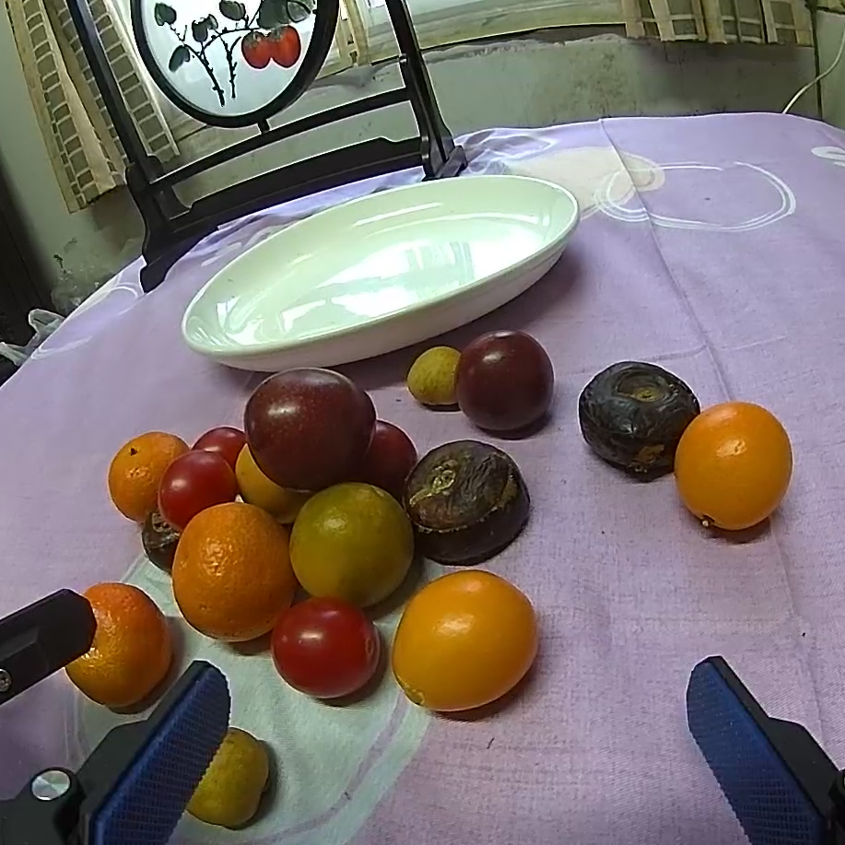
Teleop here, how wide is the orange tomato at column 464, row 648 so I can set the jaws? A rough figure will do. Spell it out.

Thirty-six millimetres.

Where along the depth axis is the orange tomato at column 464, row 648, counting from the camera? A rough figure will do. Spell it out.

One hundred thirty-one millimetres.

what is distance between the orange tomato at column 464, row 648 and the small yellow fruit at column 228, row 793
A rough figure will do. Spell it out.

Seventy-six millimetres.

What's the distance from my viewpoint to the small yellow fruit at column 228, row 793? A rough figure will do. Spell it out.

One hundred twenty-eight millimetres.

